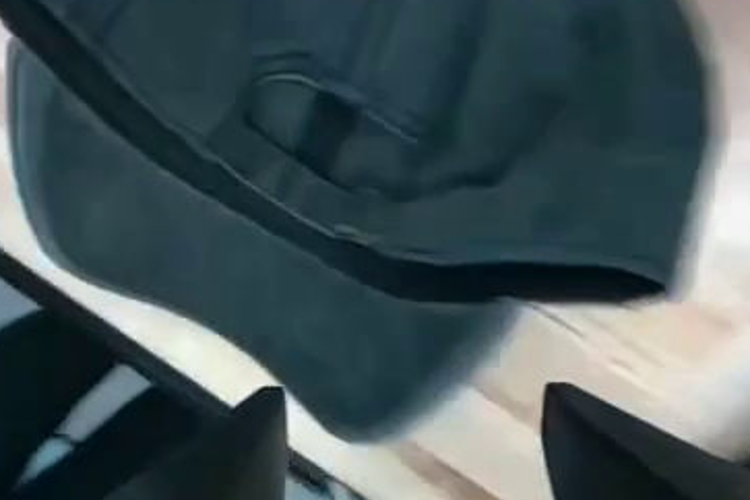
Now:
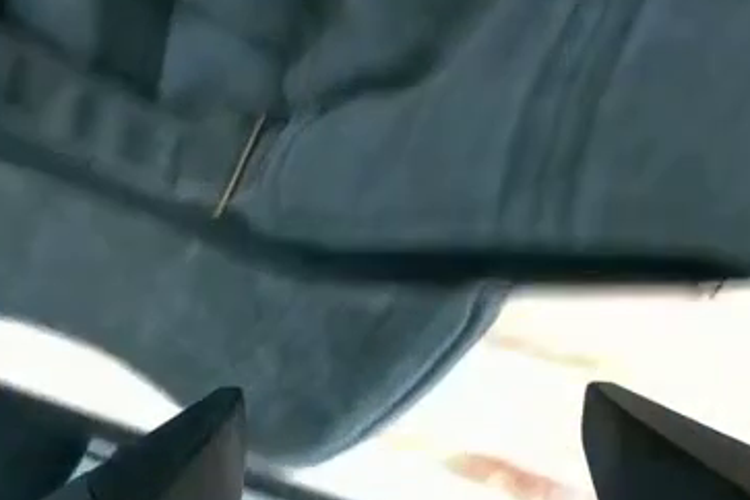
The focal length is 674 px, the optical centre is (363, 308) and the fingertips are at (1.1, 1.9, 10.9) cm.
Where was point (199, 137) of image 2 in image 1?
[355, 202]
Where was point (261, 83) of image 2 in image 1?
[399, 175]
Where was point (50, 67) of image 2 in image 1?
[272, 151]
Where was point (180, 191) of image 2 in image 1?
[338, 230]
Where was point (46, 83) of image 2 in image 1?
[266, 161]
